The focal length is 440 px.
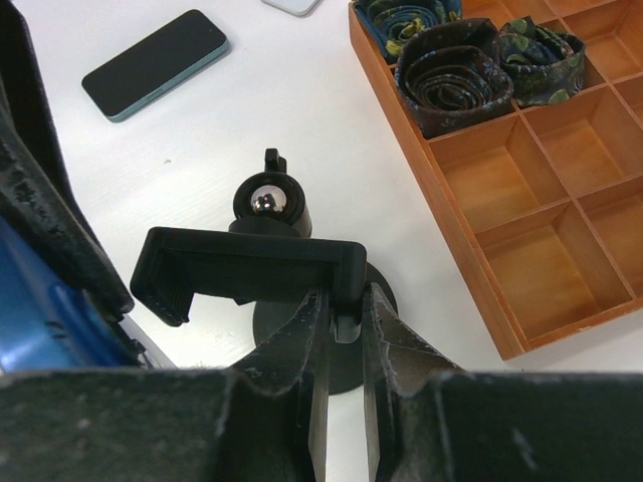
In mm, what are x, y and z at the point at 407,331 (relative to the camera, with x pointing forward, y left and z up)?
(97, -20, -21)

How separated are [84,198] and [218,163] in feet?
0.414

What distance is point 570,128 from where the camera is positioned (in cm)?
38.2

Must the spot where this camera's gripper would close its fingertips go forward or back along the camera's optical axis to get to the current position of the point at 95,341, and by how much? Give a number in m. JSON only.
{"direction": "back", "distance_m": 0.088}

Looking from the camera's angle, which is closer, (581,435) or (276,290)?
(581,435)

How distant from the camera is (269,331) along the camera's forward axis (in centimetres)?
33.9

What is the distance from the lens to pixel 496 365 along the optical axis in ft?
1.043

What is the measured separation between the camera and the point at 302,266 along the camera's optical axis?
0.140m

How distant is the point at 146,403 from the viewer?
35mm

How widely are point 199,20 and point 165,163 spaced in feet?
0.564

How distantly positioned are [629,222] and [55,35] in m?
0.607

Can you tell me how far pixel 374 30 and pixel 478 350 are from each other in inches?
11.22

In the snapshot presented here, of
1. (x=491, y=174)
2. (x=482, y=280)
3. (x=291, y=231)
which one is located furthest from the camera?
(x=491, y=174)

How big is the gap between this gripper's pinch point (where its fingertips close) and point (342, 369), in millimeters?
186

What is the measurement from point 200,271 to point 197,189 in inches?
10.63

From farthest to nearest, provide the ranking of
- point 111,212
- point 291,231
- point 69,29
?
1. point 69,29
2. point 111,212
3. point 291,231

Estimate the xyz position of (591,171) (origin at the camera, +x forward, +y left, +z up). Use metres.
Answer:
(0.365, -0.237, 0.062)

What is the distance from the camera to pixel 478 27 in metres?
0.339

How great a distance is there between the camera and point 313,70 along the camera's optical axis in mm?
443

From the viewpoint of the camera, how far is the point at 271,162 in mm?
172

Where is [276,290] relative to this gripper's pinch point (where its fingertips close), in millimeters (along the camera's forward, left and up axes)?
(8, 25, -1)

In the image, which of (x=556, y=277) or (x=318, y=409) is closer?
(x=318, y=409)

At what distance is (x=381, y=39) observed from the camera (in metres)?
0.379

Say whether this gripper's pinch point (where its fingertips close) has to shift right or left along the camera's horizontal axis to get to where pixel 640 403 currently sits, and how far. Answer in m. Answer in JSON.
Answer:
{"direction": "right", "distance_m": 0.016}

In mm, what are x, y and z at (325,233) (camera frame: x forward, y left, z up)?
(374, -4, 6)

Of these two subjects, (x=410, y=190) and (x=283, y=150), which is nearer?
(x=410, y=190)

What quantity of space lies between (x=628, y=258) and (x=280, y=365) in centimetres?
36.0
